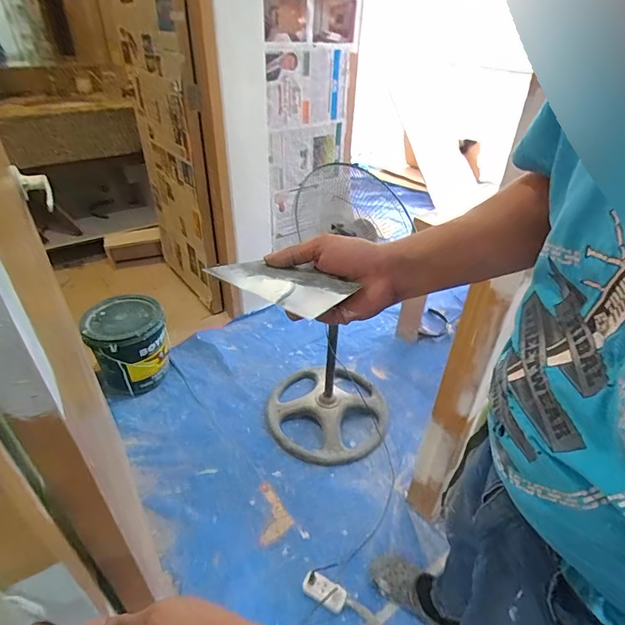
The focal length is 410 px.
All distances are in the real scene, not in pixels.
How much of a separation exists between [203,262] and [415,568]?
152.9 centimetres

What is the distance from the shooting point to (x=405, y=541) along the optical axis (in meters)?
1.255

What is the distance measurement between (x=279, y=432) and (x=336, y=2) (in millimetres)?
1817

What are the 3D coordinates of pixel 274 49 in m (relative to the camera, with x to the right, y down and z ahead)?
(-0.157, -1.077, 1.665)

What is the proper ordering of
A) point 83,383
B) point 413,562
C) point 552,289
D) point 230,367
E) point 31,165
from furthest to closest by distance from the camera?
point 31,165
point 230,367
point 83,383
point 413,562
point 552,289

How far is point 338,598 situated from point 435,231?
1.089 metres

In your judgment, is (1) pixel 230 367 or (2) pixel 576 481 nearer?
(2) pixel 576 481

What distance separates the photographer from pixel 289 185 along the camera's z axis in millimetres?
2039

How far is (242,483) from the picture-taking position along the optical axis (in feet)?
4.563

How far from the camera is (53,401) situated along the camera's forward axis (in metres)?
0.406

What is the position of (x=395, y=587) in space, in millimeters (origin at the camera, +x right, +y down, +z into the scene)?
(227, 754, 1113)

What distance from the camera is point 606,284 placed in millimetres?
265

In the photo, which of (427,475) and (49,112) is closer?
(427,475)

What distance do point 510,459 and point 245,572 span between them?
3.526ft

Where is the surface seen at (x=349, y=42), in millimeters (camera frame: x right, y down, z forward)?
(172, -1254, 1887)

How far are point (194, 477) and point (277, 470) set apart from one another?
282mm

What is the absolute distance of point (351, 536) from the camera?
1.264 m

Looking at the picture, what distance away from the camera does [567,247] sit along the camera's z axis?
0.301m

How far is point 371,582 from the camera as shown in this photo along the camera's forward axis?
1155 millimetres

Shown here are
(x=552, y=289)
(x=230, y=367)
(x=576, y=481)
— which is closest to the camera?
(x=576, y=481)

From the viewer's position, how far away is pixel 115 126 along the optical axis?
7.358 ft

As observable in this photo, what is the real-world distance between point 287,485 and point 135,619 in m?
1.110

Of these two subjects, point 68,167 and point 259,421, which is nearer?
point 259,421
